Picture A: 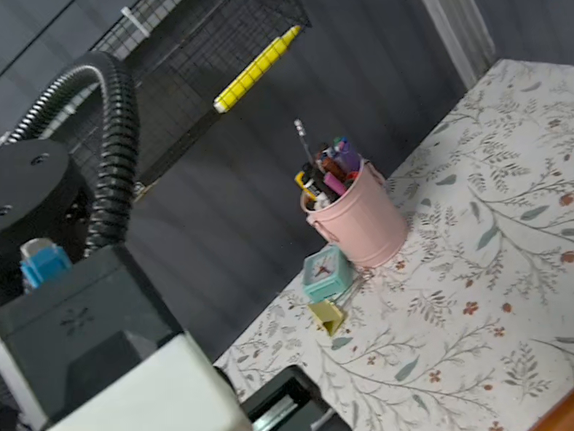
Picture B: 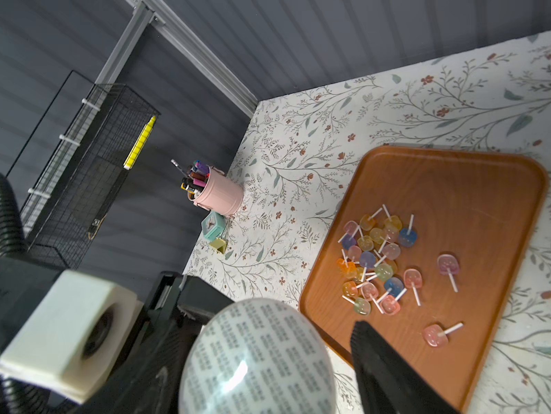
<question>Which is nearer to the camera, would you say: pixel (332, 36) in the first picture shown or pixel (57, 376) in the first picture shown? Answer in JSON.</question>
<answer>{"estimate": "pixel (57, 376) in the first picture shown"}</answer>
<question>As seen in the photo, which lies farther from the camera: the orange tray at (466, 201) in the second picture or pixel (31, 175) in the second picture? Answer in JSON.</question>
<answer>{"estimate": "pixel (31, 175) in the second picture"}</answer>
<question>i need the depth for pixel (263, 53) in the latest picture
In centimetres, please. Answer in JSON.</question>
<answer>{"estimate_cm": 57.7}</answer>
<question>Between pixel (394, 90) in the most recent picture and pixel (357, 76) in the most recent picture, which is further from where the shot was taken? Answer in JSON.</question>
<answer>{"estimate": "pixel (357, 76) in the most recent picture"}</answer>
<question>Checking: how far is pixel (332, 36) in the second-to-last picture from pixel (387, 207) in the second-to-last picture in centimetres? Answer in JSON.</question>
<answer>{"estimate_cm": 25.7}</answer>
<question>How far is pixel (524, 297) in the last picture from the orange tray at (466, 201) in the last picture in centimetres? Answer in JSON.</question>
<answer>{"estimate_cm": 10.8}</answer>
